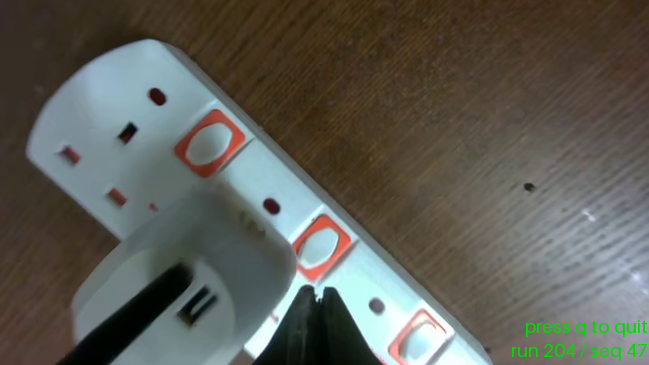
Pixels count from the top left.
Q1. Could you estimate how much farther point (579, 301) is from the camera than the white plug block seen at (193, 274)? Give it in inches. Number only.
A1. 2.2

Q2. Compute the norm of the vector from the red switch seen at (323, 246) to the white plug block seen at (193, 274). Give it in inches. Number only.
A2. 1.9

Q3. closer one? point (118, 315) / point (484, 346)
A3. point (118, 315)

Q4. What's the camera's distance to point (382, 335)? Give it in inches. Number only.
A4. 5.0

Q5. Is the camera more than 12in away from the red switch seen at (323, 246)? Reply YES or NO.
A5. NO

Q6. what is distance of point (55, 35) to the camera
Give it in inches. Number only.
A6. 5.5

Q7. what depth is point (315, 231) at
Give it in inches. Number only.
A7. 4.9

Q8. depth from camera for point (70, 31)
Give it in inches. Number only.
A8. 5.5

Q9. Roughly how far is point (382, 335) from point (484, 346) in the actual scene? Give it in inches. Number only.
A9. 2.4

